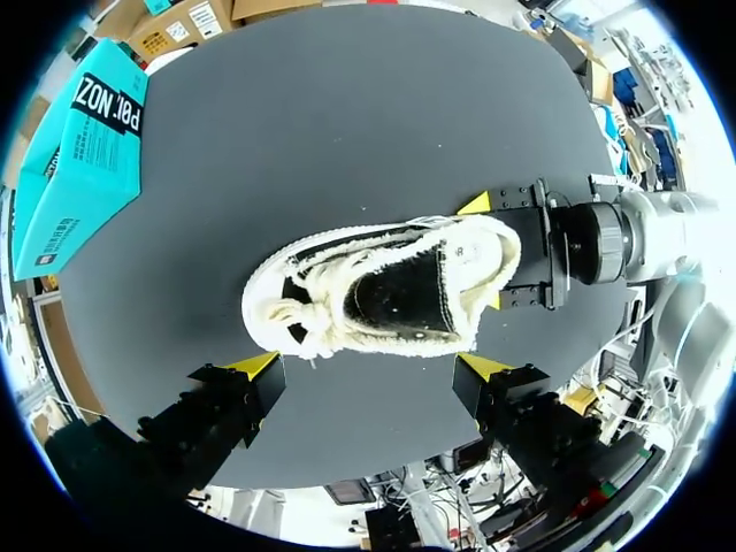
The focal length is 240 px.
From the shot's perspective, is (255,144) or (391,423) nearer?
(255,144)

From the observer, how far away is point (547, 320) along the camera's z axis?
0.275 meters

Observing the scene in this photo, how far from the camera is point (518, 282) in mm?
257

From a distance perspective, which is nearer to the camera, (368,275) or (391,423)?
(368,275)

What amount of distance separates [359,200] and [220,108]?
0.666 feet

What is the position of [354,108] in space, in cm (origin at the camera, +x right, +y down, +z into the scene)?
(-1.6, -16.9, 21.6)

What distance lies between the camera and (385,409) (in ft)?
0.828

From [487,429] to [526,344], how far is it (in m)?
0.269

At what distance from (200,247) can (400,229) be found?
0.205 metres

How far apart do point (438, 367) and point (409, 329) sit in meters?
0.147

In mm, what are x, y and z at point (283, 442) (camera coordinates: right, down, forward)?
(-112, 222, 240)

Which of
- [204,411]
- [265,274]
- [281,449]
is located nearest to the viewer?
[204,411]

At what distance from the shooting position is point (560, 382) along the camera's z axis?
0.300m

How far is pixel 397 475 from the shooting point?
840mm

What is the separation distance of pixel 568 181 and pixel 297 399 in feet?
1.578

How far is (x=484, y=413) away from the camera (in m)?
0.072

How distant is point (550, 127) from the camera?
9.94 inches

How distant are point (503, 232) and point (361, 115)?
0.186 metres

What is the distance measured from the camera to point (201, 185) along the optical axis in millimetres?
201

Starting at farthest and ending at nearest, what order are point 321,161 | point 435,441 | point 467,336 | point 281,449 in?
point 435,441, point 281,449, point 321,161, point 467,336

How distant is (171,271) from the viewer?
0.204m

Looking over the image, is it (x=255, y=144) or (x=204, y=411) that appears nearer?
(x=204, y=411)

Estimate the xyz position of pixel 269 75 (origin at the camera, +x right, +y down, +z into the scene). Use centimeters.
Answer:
(-11.7, -22.6, 19.7)
